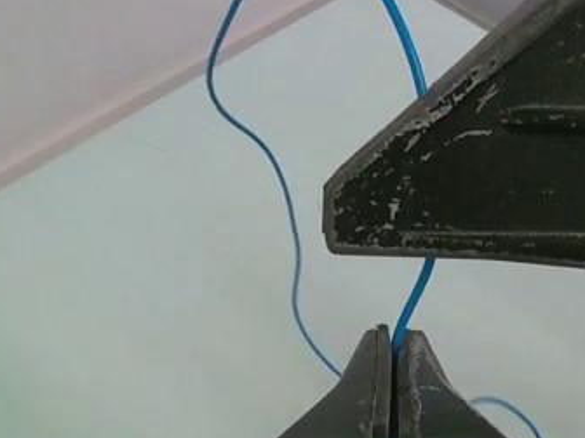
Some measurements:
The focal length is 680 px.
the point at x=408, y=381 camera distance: 109 mm
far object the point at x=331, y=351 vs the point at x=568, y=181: the point at x=331, y=351
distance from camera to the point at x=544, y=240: 114 mm
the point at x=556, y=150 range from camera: 111 mm
